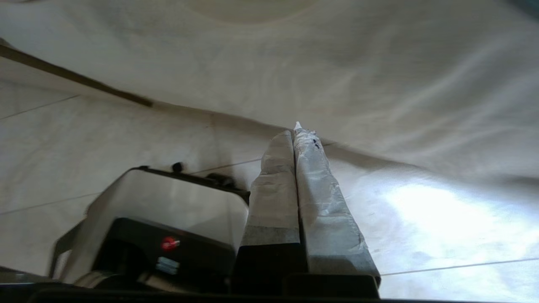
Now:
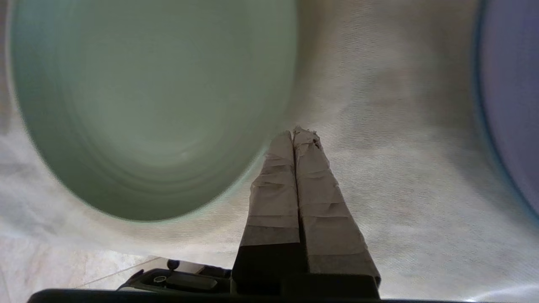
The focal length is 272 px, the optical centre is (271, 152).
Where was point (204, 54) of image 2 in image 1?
out of view
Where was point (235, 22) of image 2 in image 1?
out of view
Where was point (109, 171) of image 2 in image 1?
out of view
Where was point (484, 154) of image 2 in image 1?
out of view
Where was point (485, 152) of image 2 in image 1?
out of view
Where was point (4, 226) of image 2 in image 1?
[102, 13]
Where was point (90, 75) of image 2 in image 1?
out of view
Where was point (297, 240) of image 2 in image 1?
on the gripper
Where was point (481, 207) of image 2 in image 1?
out of view
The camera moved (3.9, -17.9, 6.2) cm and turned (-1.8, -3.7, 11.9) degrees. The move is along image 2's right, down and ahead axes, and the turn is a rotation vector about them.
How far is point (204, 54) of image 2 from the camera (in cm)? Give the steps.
In image 1: out of view, so can't triangulate
Depth by eye: about 15.5 cm
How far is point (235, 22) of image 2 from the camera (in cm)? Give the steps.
In image 1: out of view, so can't triangulate
Depth by eye: about 14.5 cm
